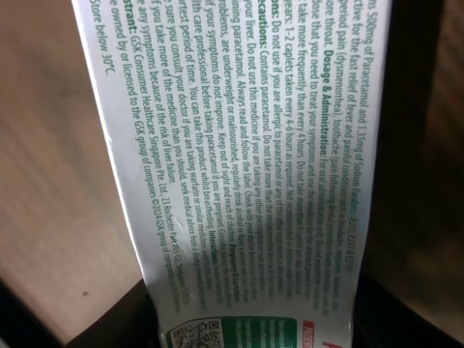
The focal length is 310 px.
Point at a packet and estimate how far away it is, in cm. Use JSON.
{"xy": [237, 82], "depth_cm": 6.0}
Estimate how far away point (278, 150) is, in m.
0.064
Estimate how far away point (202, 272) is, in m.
0.074
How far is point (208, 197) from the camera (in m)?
0.068
